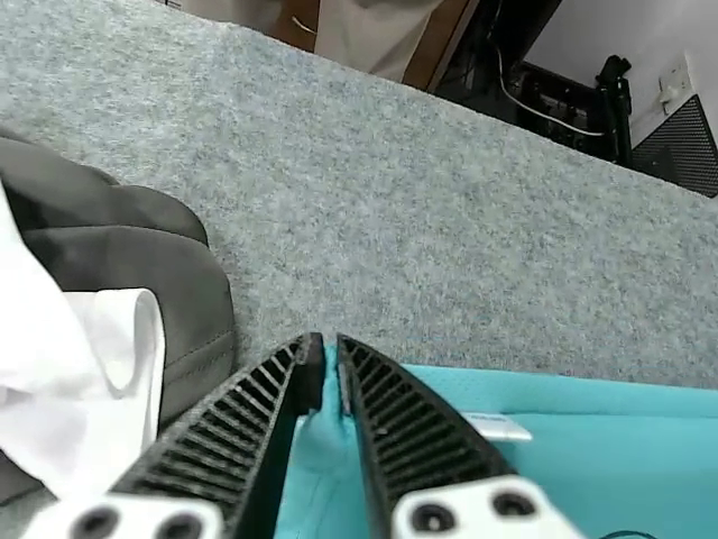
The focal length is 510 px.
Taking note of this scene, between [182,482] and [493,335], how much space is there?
18.1cm

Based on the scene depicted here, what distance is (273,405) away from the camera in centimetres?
10.0

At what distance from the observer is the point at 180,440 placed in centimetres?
8.8

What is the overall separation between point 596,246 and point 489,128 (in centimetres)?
9.2

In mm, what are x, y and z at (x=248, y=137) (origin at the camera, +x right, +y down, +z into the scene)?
(-52, -67, 274)

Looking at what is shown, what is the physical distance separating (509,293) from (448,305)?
0.033 m

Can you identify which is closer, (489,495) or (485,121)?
(489,495)

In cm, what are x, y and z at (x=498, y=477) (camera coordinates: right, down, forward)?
(2.3, 3.3, 7.8)

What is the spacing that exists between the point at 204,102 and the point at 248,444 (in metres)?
0.233

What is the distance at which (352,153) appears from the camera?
0.919 ft

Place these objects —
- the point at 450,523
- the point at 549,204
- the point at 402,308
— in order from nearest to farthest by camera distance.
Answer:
the point at 450,523, the point at 402,308, the point at 549,204

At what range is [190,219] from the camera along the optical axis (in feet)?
0.797

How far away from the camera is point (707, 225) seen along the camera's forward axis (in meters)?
0.293

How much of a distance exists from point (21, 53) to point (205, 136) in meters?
0.113

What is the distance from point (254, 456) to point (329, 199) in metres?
0.186

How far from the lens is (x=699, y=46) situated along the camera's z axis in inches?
36.55

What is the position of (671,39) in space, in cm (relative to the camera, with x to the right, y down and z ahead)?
(64.1, -43.7, 100.3)

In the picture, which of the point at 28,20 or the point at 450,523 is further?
the point at 28,20

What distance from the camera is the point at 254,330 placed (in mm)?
221

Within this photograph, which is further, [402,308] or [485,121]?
[485,121]

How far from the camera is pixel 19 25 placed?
0.286 meters

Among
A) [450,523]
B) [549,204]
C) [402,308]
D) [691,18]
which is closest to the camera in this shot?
[450,523]

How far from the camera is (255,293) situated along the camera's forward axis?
0.747 ft
